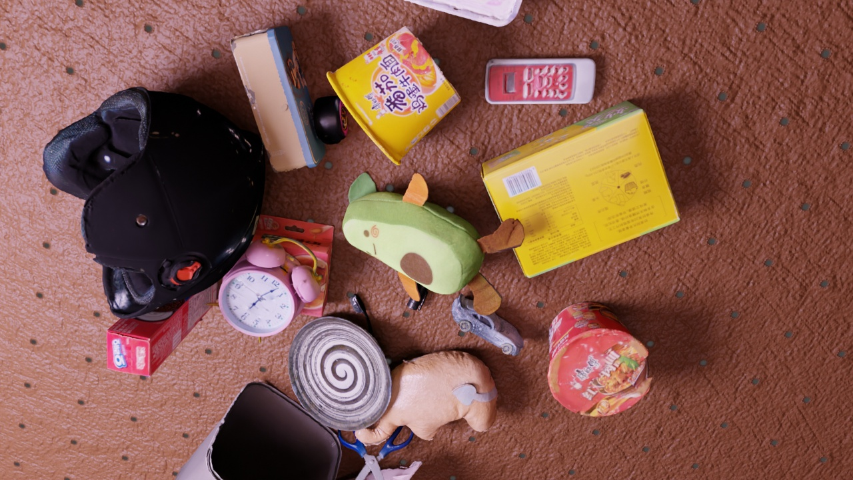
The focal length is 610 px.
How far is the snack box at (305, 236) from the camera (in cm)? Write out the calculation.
Opposite edges: (300, 220), (300, 314)
Real span across the line of sight ≈ 13.3 cm
Apparent span = 314 - 220 = 94 px
Depth = focal length · real span / apparent span = 610 · 13.3 / 94 = 86.3 cm
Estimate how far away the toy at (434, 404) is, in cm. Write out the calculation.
Opposite edges: (354, 433), (496, 412)
Real span across the line of sight ≈ 21.7 cm
Apparent span = √((496 - 354)² + (433 - 412)²) = 144 px
Depth = focal length · real span / apparent span = 610 · 21.7 / 144 = 91.9 cm
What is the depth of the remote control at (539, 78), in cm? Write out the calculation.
Opposite edges: (485, 81), (594, 81)
Real span across the line of sight ≈ 13.7 cm
Apparent span = 594 - 485 = 109 px
Depth = focal length · real span / apparent span = 610 · 13.7 / 109 = 76.7 cm
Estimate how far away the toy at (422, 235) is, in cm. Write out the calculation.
Opposite edges: (342, 224), (501, 300)
Real span across the line of sight ≈ 23.0 cm
Apparent span = √((501 - 342)² + (300 - 224)²) = 176 px
Depth = focal length · real span / apparent span = 610 · 23.0 / 176 = 79.7 cm
